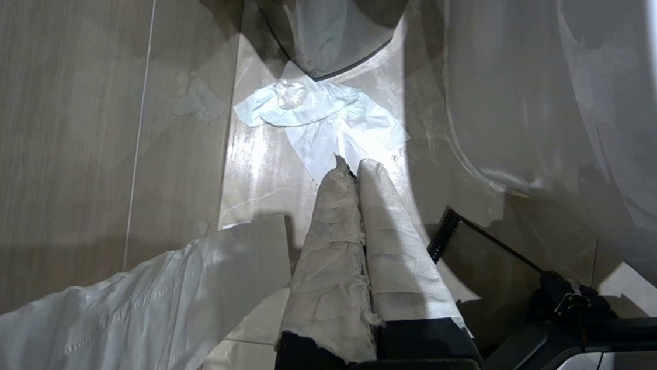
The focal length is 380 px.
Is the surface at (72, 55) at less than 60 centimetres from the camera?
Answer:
Yes
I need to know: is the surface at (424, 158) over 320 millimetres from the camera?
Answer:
Yes
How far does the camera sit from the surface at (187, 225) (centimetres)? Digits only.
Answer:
47.8
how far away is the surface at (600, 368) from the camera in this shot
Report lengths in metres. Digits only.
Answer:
0.343
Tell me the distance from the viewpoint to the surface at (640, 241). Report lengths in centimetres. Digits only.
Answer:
23.4
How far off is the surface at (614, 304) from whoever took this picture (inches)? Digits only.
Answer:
23.5
